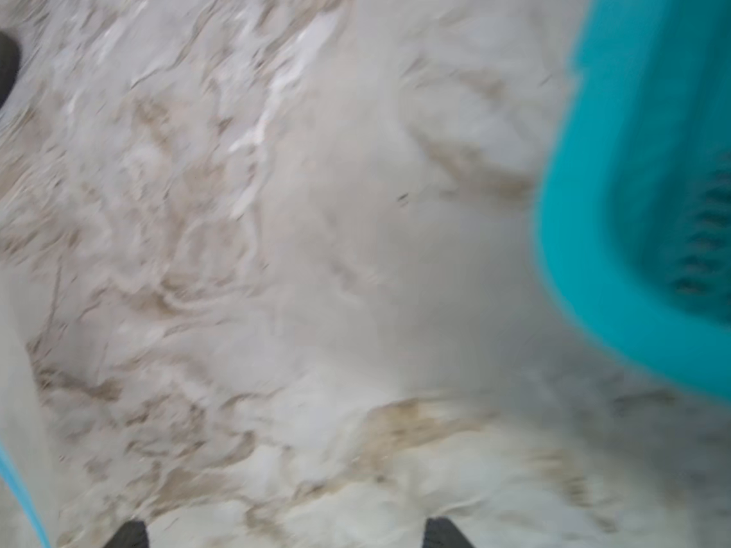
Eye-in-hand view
- which is nearer, the point at (704, 292) or the point at (234, 396)
Tell me briefly.
- The point at (704, 292), I think.
- how far between the point at (539, 32) and the point at (591, 187)
Measure in mm. Tell me briefly.
- Approximately 174 mm.
- Depth of the point at (171, 106) from the viewer, in mm? Tell me briefly.
- I'd estimate 306 mm.
